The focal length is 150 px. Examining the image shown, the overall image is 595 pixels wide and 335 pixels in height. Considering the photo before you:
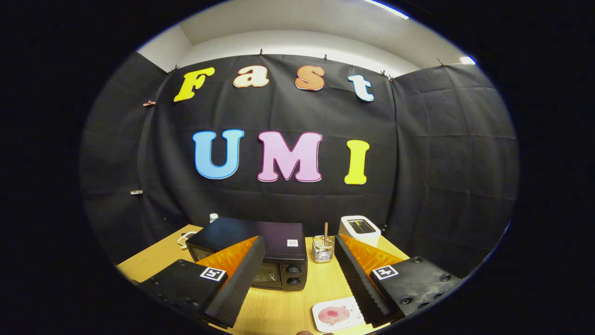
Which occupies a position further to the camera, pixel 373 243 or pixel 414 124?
pixel 414 124

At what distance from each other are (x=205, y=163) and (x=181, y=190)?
0.259 m

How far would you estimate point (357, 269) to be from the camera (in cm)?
7.6

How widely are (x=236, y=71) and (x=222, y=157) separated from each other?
27.64 inches

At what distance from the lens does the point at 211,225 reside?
428 millimetres

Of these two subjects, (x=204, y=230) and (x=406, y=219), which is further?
(x=406, y=219)

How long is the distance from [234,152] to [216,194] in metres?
0.301

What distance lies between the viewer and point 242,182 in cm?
80.4

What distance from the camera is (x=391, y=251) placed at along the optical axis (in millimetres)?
513

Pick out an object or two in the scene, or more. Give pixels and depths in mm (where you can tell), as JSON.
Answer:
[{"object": "white toaster", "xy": [359, 228], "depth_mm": 509}, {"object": "wooden table", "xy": [288, 307]}, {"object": "toaster oven", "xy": [280, 242], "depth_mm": 370}, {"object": "square white plate", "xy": [337, 314]}, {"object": "clear glass holder", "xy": [323, 250]}]

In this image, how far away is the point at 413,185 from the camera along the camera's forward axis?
0.857 metres

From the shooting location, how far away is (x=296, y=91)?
826mm

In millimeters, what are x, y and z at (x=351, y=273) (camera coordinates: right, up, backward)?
(36, -82, -81)

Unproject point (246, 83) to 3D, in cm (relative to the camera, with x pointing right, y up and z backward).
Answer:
(-35.1, 65.6, -76.6)

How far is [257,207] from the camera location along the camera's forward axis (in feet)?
2.697

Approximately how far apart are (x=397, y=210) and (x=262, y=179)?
38.50 inches

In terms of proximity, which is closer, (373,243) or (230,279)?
(230,279)

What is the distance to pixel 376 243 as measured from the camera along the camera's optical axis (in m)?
0.459
